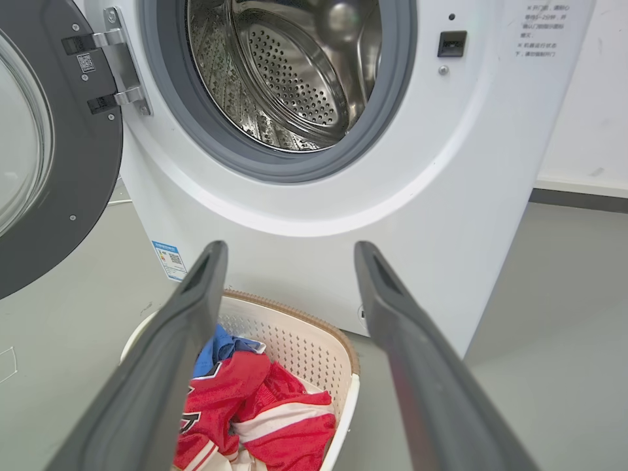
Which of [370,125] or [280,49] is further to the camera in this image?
[280,49]

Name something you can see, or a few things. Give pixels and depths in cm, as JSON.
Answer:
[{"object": "washing machine door", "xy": [84, 163], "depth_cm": 41.5}]

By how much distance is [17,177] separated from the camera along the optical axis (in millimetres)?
366

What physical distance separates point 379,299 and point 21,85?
0.470 m

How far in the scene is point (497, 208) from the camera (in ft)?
1.184

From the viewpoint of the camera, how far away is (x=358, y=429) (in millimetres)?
492

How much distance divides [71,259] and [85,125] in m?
0.631

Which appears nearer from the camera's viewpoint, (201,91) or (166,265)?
(201,91)

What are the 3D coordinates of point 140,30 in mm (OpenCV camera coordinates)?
(-225, -268, 395)

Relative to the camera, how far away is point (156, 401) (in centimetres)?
6.2

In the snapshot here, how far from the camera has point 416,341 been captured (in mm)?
75

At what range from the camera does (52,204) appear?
0.404 metres

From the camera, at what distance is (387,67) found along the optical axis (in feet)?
1.076

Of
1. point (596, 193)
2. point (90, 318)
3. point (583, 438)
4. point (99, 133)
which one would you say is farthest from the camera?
point (596, 193)

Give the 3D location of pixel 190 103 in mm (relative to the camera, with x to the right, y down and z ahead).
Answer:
(-181, -194, 457)

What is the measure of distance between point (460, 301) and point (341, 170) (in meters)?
0.242

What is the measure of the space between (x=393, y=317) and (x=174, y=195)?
525 millimetres

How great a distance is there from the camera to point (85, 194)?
433mm
